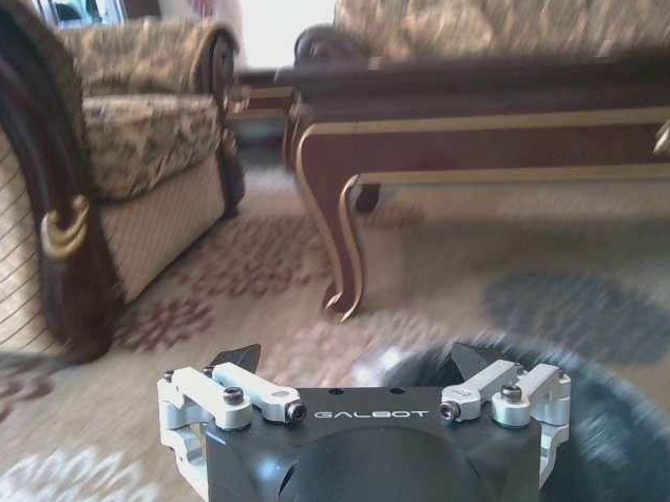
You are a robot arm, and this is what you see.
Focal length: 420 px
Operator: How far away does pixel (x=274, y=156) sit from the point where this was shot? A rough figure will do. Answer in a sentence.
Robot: The camera is separated from pixel (x=274, y=156) by 261 centimeters.
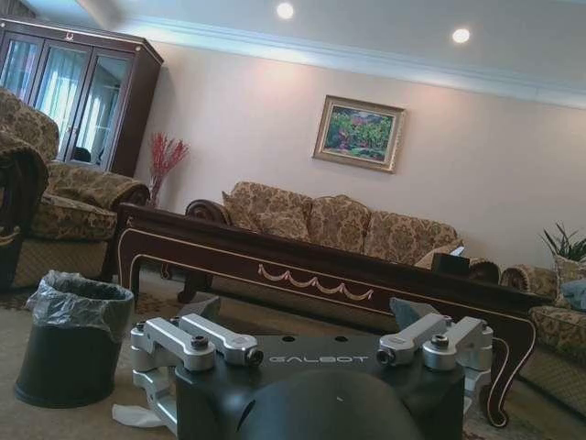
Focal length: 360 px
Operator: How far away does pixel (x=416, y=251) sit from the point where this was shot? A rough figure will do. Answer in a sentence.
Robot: The camera is separated from pixel (x=416, y=251) by 304 centimeters.
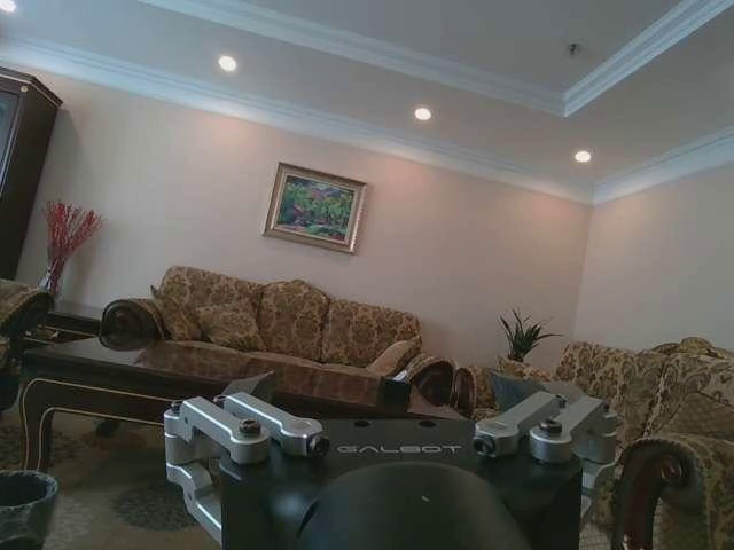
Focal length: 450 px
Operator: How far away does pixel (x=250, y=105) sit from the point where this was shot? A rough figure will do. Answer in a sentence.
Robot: The camera is separated from pixel (x=250, y=105) by 386 centimeters.
